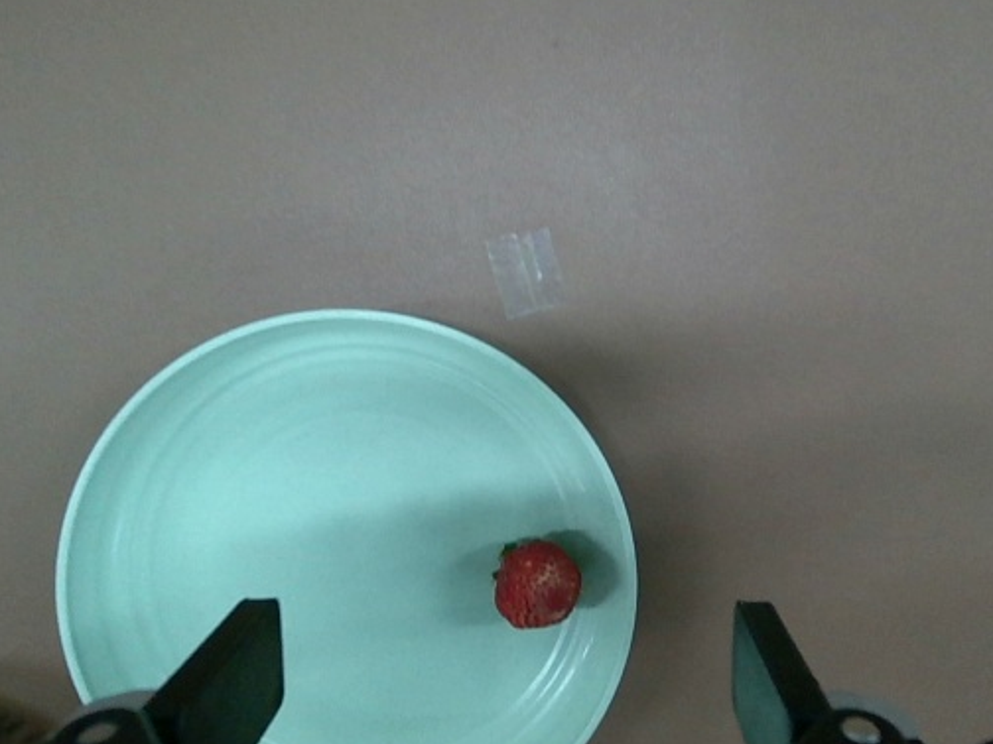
width of the strawberry seen at (536, 583) in scene:
3.0 centimeters
the strawberry seen at (536, 583) → the plate seen at (259, 479) length:
10.9 centimeters
